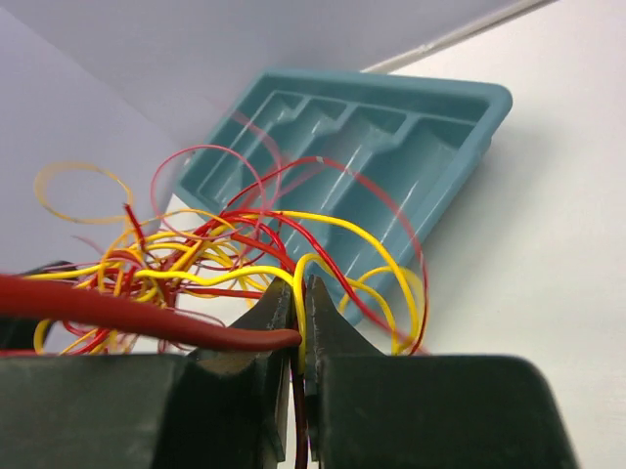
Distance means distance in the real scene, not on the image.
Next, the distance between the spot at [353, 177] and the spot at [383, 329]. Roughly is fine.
The segment joining the spot at [353, 177] and the spot at [383, 329] has a length of 19 centimetres.
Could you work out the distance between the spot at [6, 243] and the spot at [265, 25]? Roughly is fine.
The spot at [265, 25] lies at a distance from the spot at [6, 243] of about 58 centimetres.
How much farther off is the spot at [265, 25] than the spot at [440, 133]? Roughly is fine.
The depth gap between the spot at [440, 133] and the farther spot at [265, 25] is 19 centimetres.
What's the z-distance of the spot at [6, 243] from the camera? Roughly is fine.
The spot at [6, 243] sits 66 centimetres from the camera.
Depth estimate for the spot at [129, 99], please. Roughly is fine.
The depth of the spot at [129, 99] is 85 centimetres.
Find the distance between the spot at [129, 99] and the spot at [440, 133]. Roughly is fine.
Measured in 3D, the distance from the spot at [129, 99] to the spot at [440, 133] is 70 centimetres.
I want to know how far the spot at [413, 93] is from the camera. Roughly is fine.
From where the picture was taken, the spot at [413, 93] is about 45 centimetres away.
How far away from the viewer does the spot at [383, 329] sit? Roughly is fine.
The photo places the spot at [383, 329] at a depth of 42 centimetres.
